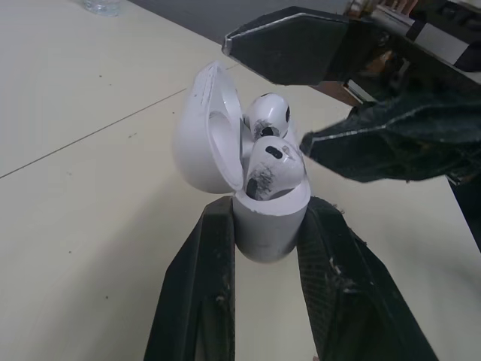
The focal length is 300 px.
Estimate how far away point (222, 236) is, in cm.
6.8
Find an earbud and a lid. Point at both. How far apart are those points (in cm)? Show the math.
Earbud: pixel (276, 171), depth ≈ 7.1 cm
Lid: pixel (206, 144), depth ≈ 6.5 cm
Difference across the image ≈ 1.7 cm
Depth difference = 7.1 − 6.5 = 0.6 cm
Straight-line distance = √(difference across the image² + depth difference²) = √(1.7² + 0.6²) = 1.8 cm
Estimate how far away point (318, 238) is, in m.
0.07
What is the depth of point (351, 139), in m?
0.08
